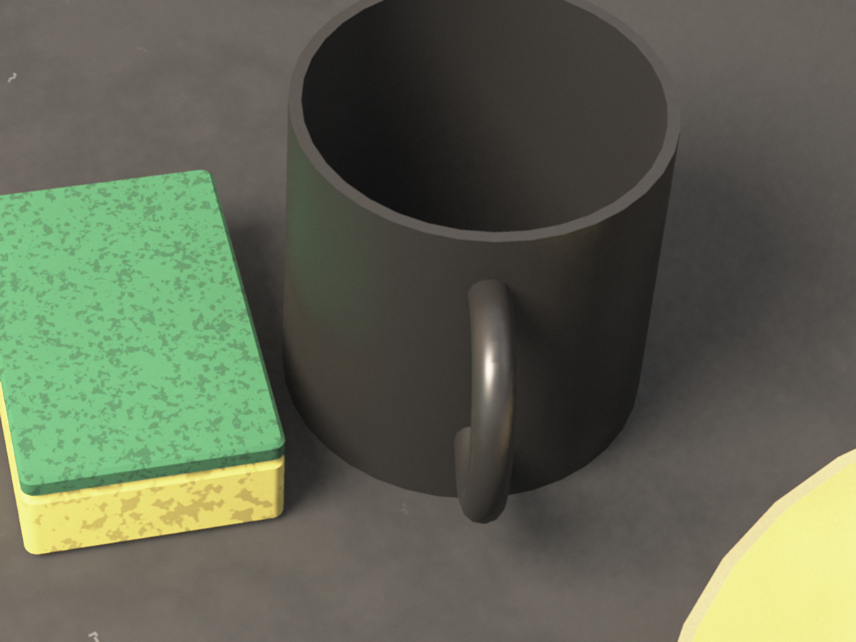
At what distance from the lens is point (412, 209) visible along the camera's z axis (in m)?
0.718

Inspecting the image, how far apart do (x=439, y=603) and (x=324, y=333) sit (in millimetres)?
69

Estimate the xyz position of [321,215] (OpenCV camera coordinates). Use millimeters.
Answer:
(-24, -24, 626)

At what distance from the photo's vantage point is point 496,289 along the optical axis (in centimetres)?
61.1

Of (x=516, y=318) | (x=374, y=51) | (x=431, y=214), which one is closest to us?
(x=516, y=318)

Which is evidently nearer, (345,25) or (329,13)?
(345,25)

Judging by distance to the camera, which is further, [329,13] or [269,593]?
[329,13]

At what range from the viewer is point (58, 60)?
77.1 cm

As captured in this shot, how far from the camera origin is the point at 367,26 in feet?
2.171

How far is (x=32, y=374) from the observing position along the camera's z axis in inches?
25.67

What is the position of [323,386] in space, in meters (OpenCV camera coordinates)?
(-0.025, 0.016, 0.664)

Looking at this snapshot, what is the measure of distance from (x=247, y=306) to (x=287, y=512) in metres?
0.051

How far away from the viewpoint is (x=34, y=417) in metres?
0.643

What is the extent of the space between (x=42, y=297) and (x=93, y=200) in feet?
0.117

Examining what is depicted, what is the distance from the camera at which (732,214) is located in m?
0.742

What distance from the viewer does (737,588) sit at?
0.603m

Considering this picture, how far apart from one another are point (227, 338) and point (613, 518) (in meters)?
0.103
